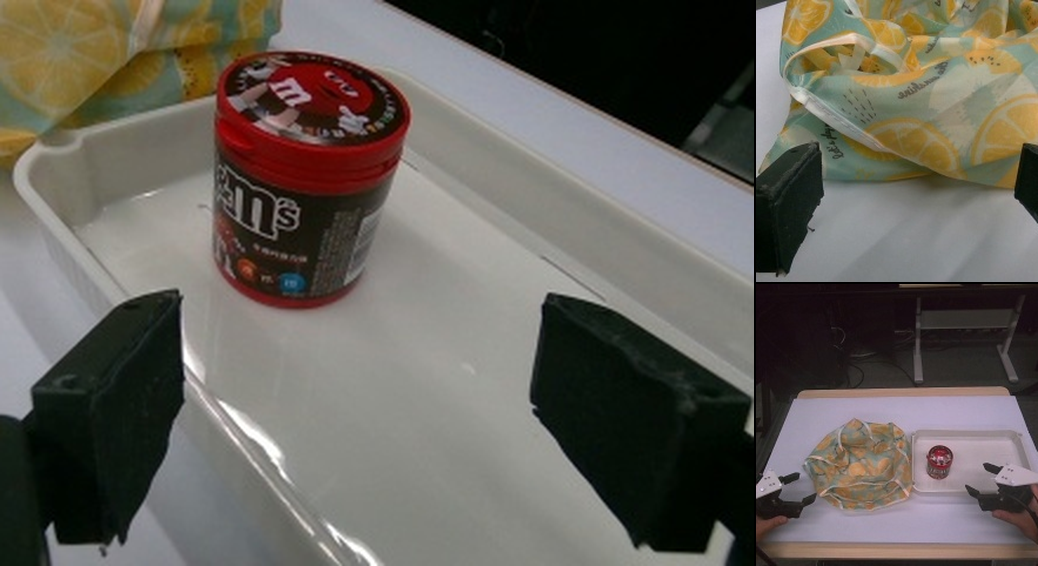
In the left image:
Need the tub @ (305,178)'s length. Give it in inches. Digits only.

3.6

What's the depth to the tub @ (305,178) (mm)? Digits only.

155

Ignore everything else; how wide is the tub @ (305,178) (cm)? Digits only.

5.9

